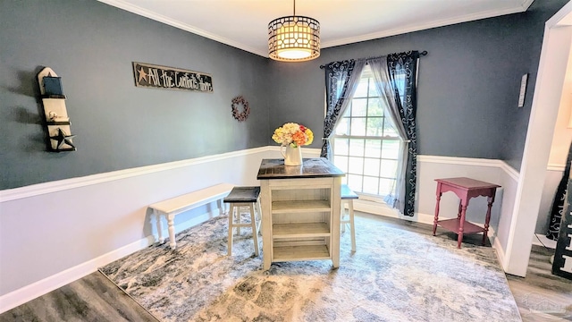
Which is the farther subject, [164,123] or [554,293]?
[164,123]

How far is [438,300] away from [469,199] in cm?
138

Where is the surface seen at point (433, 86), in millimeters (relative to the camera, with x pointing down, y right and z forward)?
(-924, 1821, 3066)

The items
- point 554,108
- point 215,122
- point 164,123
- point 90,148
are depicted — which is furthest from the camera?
point 215,122

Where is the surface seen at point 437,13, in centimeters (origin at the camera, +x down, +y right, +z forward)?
(-160, 164, 269)

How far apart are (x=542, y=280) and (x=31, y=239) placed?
14.0 feet

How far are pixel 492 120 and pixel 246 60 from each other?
3.34m

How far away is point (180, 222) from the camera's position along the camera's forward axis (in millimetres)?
3141

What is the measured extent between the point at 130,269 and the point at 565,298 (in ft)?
12.1

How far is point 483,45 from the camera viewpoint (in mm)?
2746

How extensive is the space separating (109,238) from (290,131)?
2087 millimetres

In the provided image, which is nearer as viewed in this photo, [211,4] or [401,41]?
[211,4]

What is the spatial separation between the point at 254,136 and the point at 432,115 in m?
2.62

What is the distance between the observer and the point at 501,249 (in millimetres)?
2436

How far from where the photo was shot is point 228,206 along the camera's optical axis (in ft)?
12.5

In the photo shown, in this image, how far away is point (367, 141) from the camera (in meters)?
3.68

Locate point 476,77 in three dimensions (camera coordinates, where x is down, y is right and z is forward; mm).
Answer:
(-950, 2169, 2814)

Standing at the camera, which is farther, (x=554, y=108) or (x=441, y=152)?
(x=441, y=152)

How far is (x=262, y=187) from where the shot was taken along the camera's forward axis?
215 cm

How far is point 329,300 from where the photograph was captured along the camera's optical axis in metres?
1.94

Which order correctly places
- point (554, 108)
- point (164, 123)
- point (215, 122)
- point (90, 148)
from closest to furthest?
1. point (554, 108)
2. point (90, 148)
3. point (164, 123)
4. point (215, 122)

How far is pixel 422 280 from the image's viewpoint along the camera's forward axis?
2.15m

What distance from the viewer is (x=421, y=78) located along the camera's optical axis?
312cm
